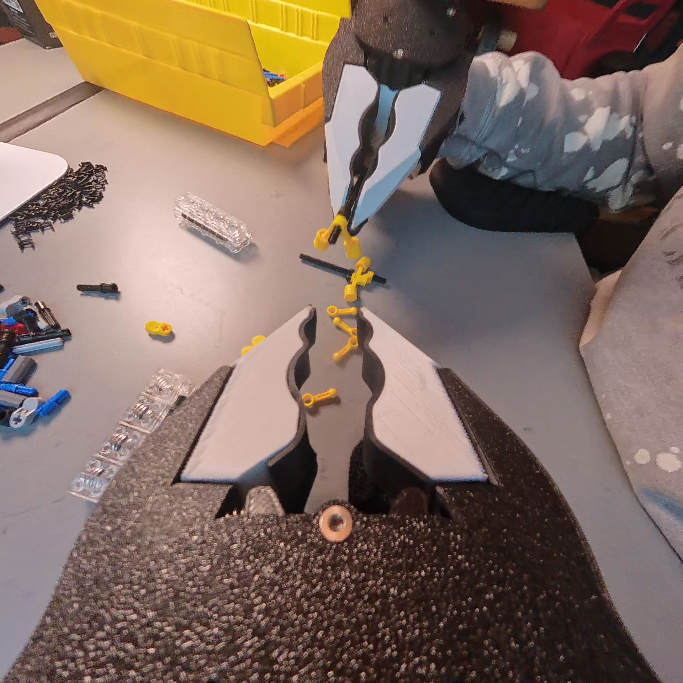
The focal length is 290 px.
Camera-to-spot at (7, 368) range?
16.3cm or so.
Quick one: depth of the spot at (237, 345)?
I'd say 19.4cm.
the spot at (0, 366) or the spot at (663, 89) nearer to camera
The spot at (0, 366) is closer to the camera.
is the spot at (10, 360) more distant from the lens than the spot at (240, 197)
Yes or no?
No.
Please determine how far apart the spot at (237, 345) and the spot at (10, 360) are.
Straight line: 12.5cm.
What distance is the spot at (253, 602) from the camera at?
Depth: 4.3cm.
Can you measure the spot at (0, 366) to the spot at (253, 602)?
About 21.7cm, straight-line.
